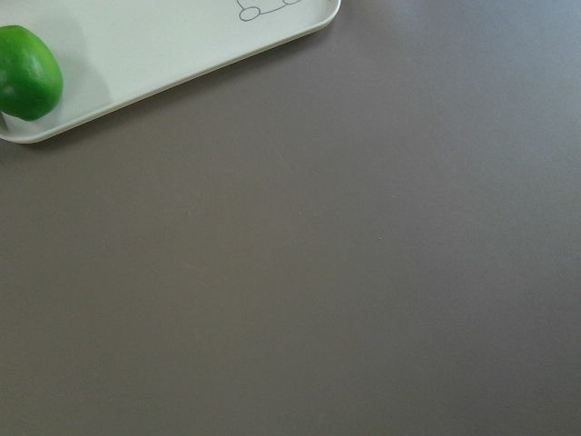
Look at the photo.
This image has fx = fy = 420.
Comparing the spot at pixel (344, 43) with the spot at pixel (8, 239), the nearer to the camera is the spot at pixel (8, 239).
The estimated depth of the spot at pixel (362, 140) from the camera is 35.1cm.
As the crow flies, the spot at pixel (331, 173) to the spot at pixel (8, 239) is 24.8cm.
The spot at pixel (177, 122) is at a depth of 33.8cm.
